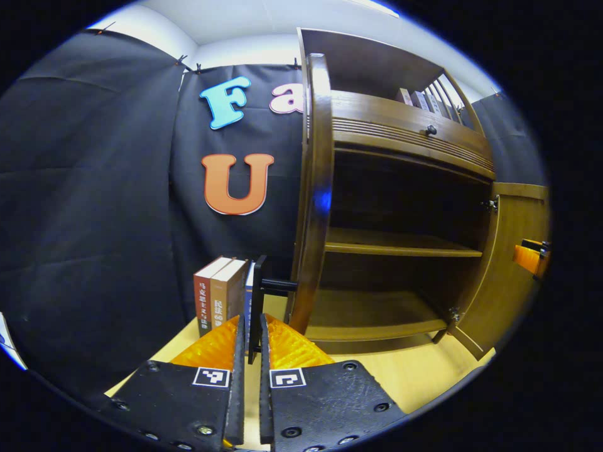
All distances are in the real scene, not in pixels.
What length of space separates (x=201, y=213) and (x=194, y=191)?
0.108m

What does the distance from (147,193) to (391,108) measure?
76.2 cm

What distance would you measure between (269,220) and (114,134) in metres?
0.687

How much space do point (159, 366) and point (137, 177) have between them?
0.687m

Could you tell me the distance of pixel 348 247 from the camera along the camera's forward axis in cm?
35.9

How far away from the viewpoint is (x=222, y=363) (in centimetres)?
6.6

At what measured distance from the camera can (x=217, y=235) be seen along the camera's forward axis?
2.569ft

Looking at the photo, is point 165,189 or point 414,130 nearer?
point 414,130

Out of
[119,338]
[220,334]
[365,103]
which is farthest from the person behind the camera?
[119,338]

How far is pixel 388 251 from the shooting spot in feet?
1.209

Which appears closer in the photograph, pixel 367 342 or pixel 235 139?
pixel 367 342

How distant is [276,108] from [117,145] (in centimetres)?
63.8

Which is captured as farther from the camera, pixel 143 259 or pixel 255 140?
pixel 255 140

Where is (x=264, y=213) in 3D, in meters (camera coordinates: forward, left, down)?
(0.789, 0.148, -0.059)

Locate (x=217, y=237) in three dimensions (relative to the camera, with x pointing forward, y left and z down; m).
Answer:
(0.785, 0.351, 0.056)

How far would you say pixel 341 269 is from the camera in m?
0.731

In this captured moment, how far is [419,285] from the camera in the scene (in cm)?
74.0

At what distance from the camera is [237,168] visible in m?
0.744

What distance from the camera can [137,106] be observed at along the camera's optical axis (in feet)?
1.283

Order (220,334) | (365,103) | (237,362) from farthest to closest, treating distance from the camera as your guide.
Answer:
(365,103) → (220,334) → (237,362)

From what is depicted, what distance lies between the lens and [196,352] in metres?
0.071

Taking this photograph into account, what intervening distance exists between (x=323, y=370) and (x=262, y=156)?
2.557 ft

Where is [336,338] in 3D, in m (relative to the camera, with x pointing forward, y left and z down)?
(0.461, -0.111, 0.338)
